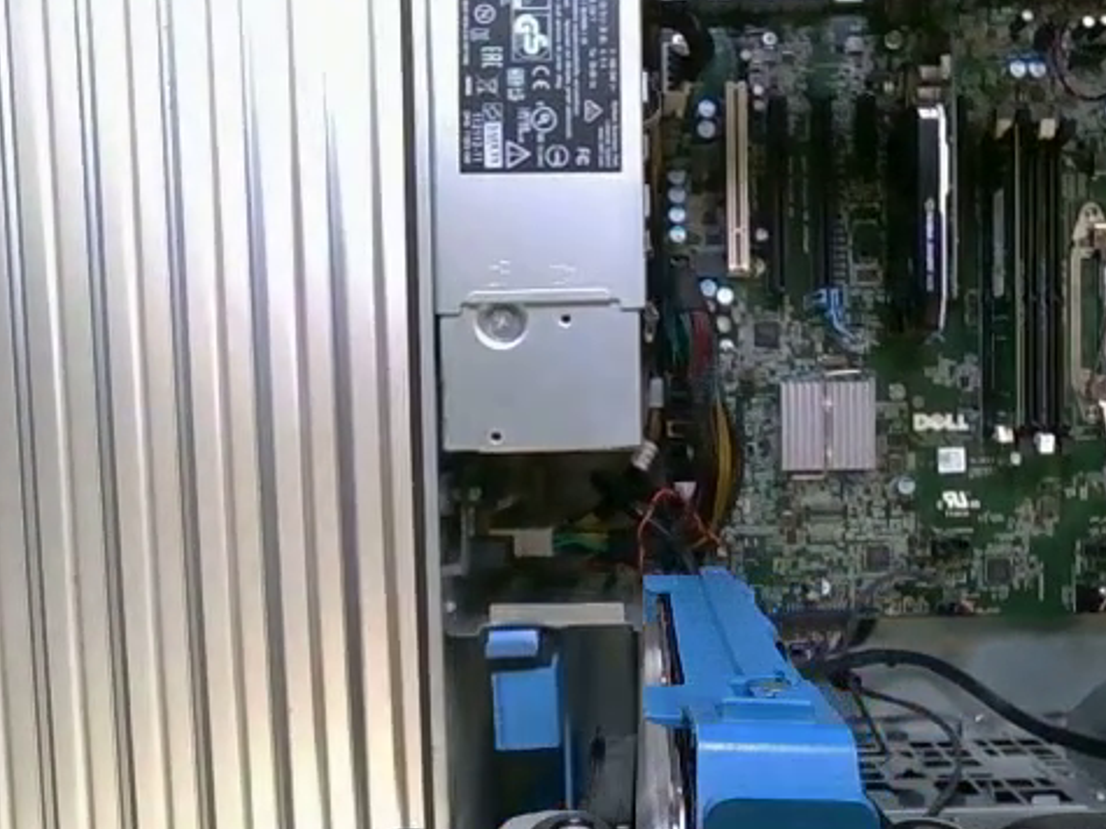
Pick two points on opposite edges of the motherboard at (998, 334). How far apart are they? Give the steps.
Physical size ≈ 28.8 cm
Opposite edges: (991, 5), (1005, 610)
Apparent size = √((1005 − 991)² + (610 − 5)²) = 605 px
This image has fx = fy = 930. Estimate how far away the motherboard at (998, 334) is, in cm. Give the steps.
Distance from the camera = focal length × physical size / apparent size = 930 × 28.8 / 605 = 44.3 cm
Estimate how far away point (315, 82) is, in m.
0.449
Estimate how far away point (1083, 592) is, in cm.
44.4
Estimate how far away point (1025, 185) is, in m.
0.432
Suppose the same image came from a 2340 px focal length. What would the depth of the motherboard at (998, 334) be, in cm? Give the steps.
Distance from the camera = focal length × physical size / apparent size = 2340 × 28.8 / 605 = 111.4 cm
